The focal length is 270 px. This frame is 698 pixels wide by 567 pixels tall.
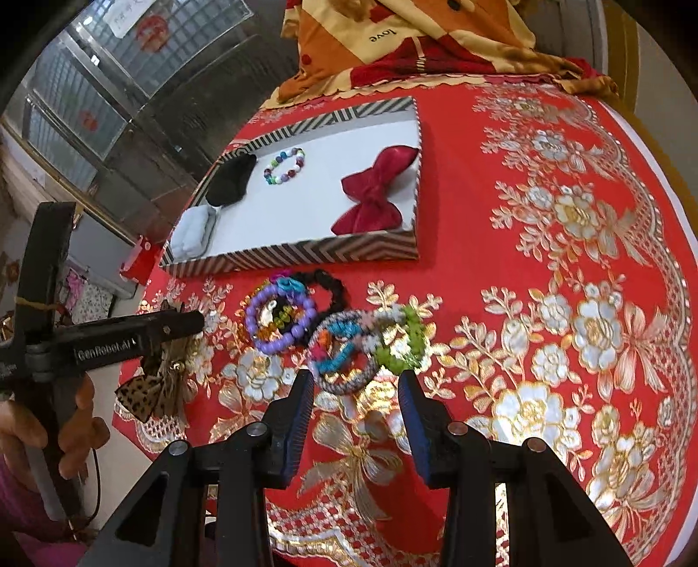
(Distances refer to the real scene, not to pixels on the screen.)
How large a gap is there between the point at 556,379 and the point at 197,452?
0.19 meters

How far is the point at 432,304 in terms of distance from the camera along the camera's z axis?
185mm

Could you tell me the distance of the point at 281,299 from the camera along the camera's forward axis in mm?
223

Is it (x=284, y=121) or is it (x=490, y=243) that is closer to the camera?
(x=490, y=243)

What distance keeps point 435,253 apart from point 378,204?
59 mm

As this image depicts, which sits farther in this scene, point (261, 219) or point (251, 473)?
point (261, 219)

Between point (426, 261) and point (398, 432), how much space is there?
0.13m

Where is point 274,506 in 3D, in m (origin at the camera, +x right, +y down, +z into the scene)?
(-0.060, 0.152, 0.161)

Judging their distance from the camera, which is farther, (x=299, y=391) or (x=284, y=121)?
(x=284, y=121)

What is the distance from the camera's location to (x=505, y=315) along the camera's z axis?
6.41 inches

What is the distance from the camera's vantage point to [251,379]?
213 mm

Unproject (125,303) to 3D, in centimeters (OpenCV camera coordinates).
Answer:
(-243.8, -7.1, 214.2)

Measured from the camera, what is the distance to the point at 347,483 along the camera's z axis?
0.507ft

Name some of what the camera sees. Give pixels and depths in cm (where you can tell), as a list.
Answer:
- beaded bracelet [285, 166]
- striped tray [306, 255]: 21.7 cm

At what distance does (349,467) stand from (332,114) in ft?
1.28

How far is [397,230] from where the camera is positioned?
0.17 metres

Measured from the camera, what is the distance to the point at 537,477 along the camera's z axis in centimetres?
5.2

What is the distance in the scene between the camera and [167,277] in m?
0.34
